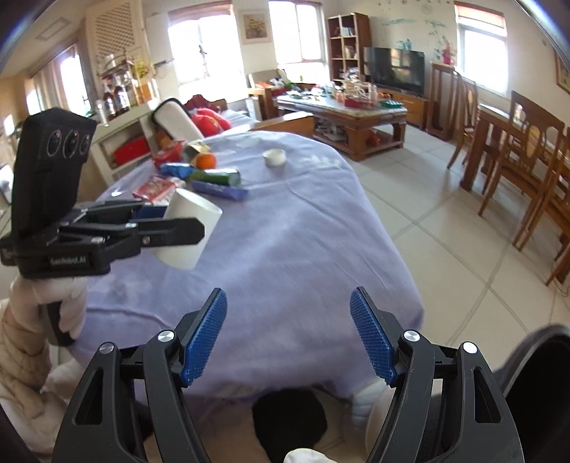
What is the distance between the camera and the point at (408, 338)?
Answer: Around 68 mm.
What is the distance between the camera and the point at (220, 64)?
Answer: Around 2485 mm.
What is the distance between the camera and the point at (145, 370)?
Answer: Around 52 mm.
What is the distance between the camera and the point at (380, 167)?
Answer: Around 1656 mm.
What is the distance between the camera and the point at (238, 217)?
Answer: Around 244 mm.
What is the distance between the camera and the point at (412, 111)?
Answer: Around 2338 mm.
